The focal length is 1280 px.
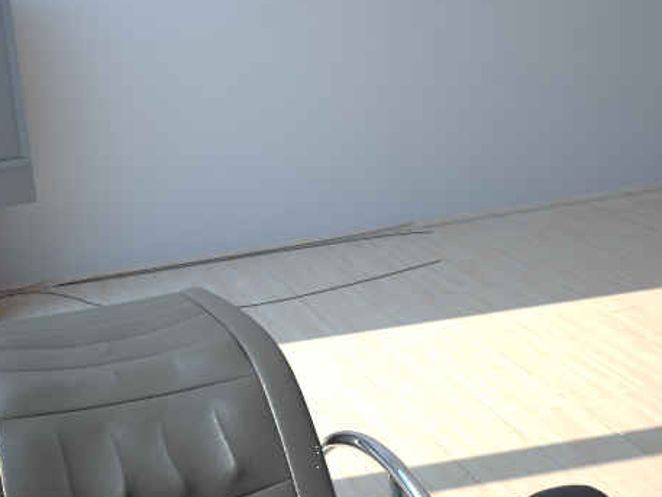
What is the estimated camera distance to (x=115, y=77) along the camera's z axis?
5767mm

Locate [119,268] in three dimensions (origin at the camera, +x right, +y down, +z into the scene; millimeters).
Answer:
(-992, 96, 5979)

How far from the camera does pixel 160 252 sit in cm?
602

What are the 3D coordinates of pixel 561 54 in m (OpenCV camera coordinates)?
(1.13, -0.96, 6.45)

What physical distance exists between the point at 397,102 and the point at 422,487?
421 cm

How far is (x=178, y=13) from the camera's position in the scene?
580 cm

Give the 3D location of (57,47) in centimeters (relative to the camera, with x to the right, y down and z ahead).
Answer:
(-123, -90, 565)

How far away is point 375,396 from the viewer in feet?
14.2

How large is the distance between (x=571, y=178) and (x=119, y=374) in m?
4.28

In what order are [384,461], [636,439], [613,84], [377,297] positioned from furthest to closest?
[613,84], [377,297], [636,439], [384,461]

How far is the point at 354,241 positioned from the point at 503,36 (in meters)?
1.24

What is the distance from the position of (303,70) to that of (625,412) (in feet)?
8.52

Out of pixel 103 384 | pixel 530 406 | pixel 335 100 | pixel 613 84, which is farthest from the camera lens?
pixel 613 84

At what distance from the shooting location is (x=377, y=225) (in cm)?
634

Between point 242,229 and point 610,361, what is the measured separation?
2183 mm

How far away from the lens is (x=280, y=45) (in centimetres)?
598

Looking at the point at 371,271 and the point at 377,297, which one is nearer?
the point at 377,297

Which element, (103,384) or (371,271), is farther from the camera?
(371,271)

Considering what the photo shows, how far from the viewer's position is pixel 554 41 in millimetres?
6417

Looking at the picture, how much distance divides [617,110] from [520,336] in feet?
7.27

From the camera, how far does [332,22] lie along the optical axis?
6.04m

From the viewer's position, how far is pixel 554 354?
181 inches

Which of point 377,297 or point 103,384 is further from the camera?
point 377,297
